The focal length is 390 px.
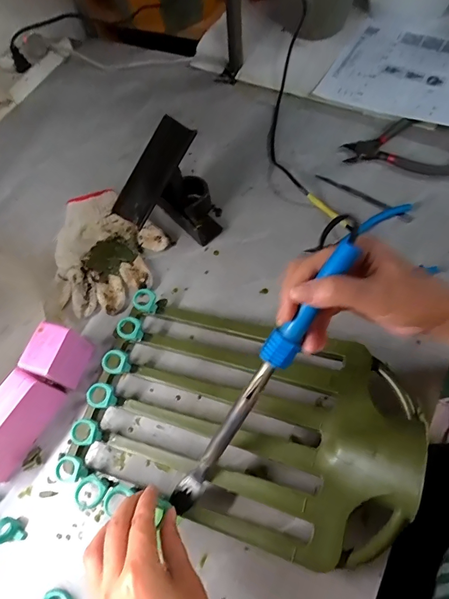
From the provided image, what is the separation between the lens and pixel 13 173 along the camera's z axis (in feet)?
2.329

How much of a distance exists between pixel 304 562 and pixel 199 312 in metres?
0.267

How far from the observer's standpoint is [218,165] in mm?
582

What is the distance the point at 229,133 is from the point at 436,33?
0.402 m

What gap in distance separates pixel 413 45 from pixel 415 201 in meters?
0.366

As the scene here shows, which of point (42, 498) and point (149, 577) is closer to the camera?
point (149, 577)

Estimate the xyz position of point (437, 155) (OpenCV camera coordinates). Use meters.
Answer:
(0.299, -0.201, 0.544)

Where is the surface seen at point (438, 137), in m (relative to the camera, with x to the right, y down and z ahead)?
(0.303, -0.229, 0.549)

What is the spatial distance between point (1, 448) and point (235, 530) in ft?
0.827

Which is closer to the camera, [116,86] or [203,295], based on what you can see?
[203,295]

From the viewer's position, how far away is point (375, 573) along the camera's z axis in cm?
33.4

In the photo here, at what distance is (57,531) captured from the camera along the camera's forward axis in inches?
15.34

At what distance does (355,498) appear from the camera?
323mm

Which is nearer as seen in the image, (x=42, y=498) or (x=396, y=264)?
(x=396, y=264)

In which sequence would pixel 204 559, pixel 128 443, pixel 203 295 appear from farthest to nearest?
pixel 203 295, pixel 128 443, pixel 204 559

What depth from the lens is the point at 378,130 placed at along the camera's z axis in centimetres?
59.5

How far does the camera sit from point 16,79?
0.746 meters

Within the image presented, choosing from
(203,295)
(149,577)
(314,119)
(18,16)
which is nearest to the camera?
(149,577)

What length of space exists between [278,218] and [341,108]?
24.0cm

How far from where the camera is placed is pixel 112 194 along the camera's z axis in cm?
56.2

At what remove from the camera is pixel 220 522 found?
0.347m

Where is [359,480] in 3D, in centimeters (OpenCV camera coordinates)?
(11.4, 15.2, 32.6)

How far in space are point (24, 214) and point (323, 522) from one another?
2.191ft
